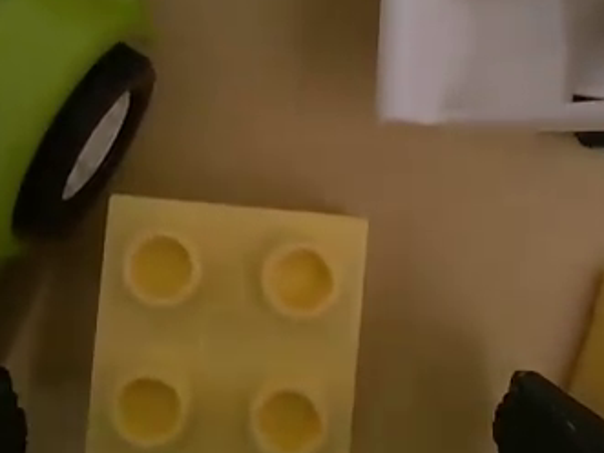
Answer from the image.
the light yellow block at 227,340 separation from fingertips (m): 0.016
